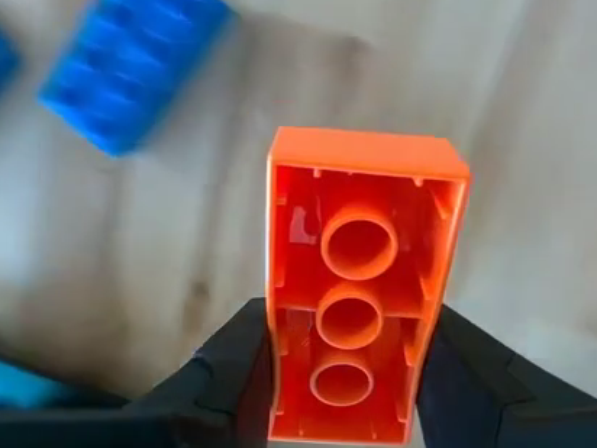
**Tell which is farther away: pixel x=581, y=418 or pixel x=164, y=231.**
pixel x=164, y=231

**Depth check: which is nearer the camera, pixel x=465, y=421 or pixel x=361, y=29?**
pixel x=465, y=421

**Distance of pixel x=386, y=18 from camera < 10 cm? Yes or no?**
no

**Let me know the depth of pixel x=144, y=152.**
18.4 cm

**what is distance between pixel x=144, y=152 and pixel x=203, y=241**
4.1 cm

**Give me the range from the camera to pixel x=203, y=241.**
19.0 cm

